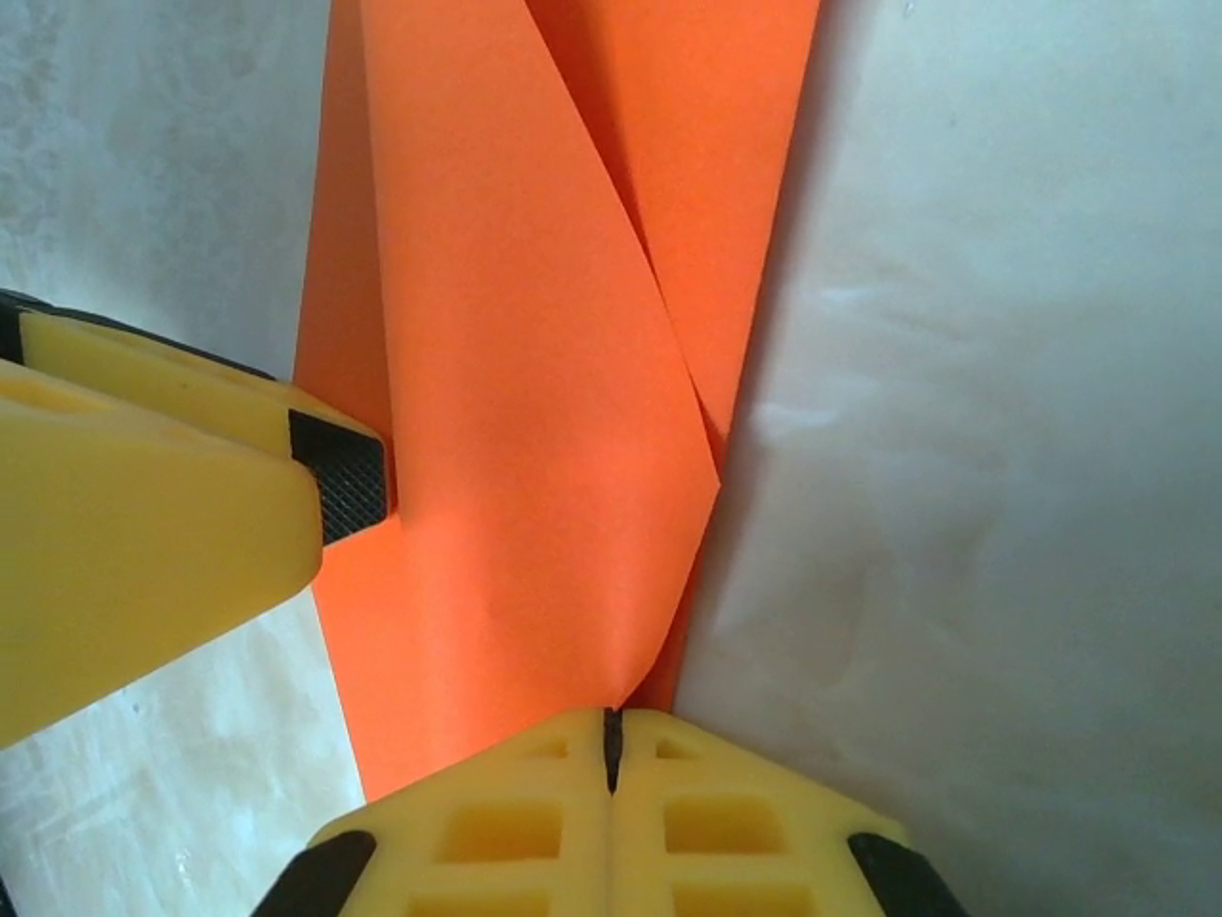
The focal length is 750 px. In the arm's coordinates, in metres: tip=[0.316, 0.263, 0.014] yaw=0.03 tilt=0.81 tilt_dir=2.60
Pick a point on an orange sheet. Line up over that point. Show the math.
Orange sheet: pixel (548, 172)
Going straight down, the gripper lands at: (634, 741)
Error right in the picture ≈ -0.008 m
Error up in the picture ≈ 0.071 m
Picture right, in the arm's axes = (cos(yaw), sin(yaw)) = (cos(0.03), sin(0.03)) = (1.000, 0.030)
Picture up, in the arm's axes = (-sin(yaw), cos(yaw)) = (-0.030, 1.000)
Move = error right * picture right + error up * picture up = -0.008 * (1.000, 0.030) + 0.071 * (-0.030, 1.000) = (-0.010, 0.071) m
Goal = tip + move = (0.316, 0.263) + (-0.010, 0.071) = (0.306, 0.334) m
Length of the move = sqrt((-0.010)^2 + 0.071^2) = 0.072 m
Lined up to begin with (within 0.02 m)? 0.072 >= 0.02, so no
